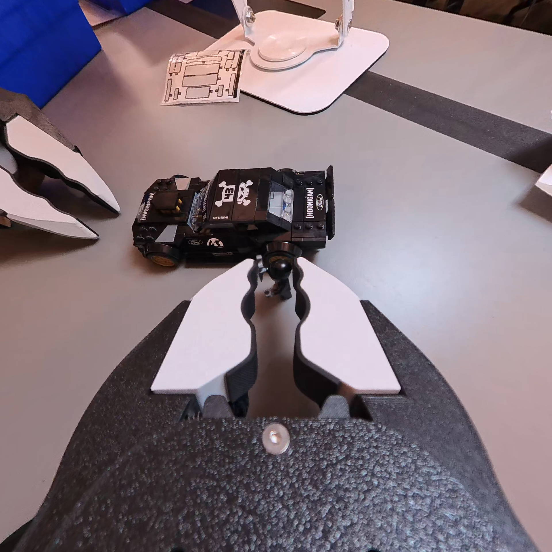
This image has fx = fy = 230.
Query: How far does the camera sit from the grey worktop @ (418, 239)? Answer in inches. Digits only.
Result: 7.1
Query: More than 20 inches between the camera and the spot at (503, 111)? Reply YES or NO.
Result: NO
Query: am i right that the spot at (48, 204) is further from camera than the black minifigure @ (279, 276)
Reply YES or NO.
Result: YES
Query: What's the distance from my viewpoint to the black car @ (236, 213)? Answer in inches. Digits only.
Result: 6.3
Query: Which is the more distant of the spot at (545, 390) and the spot at (461, 230)?
Result: spot at (461, 230)
Query: Which is closer to where the photo was taken from, the spot at (505, 327) or the spot at (481, 222)?
Result: spot at (505, 327)
